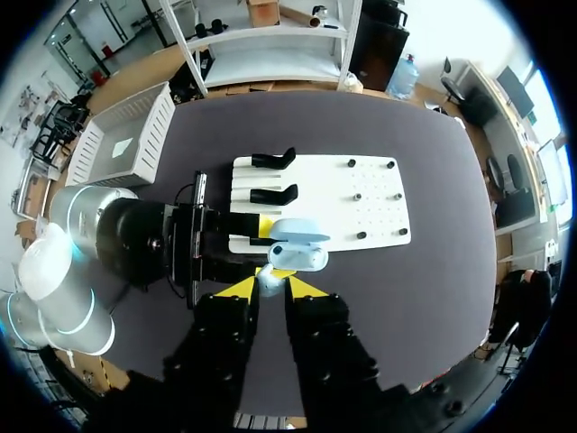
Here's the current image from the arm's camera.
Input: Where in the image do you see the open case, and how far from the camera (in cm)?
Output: (302, 257), 14.7 cm
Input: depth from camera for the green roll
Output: The camera can't see the green roll from here.
